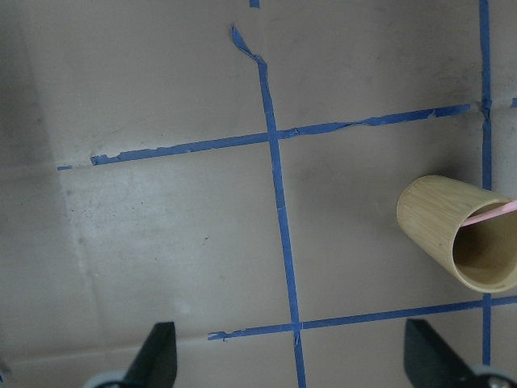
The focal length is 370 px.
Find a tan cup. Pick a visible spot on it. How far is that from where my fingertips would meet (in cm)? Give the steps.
Where the fingertips would meet: pixel (288, 331), depth ≈ 16.0 cm
Tan cup: pixel (478, 252), depth ≈ 37.7 cm
Ahead = object depth - fingertip depth = 37.7 - 16.0 = 21.7 cm
Right of the fingertips ≈ 20.7 cm
Down from the fingertips ≈ 0.2 cm
Distance = √(ahead² + right² + down²) = √(21.7² + 20.7² + 0.2²) = 30.0 cm
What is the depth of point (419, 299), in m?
0.462
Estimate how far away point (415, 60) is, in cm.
40.2
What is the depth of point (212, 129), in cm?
41.9
